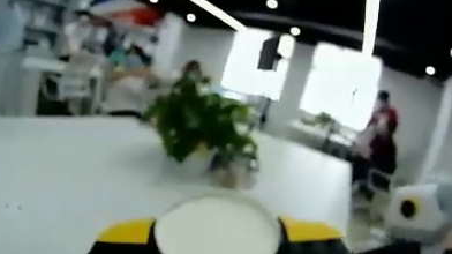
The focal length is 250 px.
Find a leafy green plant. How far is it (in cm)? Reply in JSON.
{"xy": [191, 119], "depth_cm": 69.5}
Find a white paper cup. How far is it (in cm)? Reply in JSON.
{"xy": [217, 241], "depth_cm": 8.8}
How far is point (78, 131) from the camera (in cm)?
89.0
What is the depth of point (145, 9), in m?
5.46
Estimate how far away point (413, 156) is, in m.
3.80
